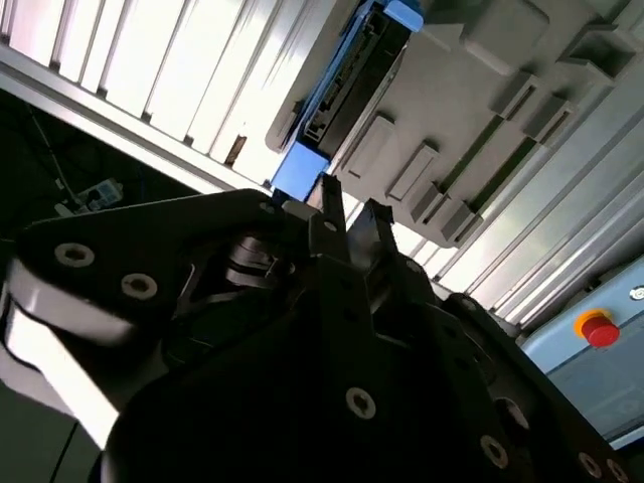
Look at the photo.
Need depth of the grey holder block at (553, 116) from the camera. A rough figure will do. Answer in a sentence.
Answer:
In camera coordinates, the grey holder block at (553, 116) has a depth of 0.31 metres.
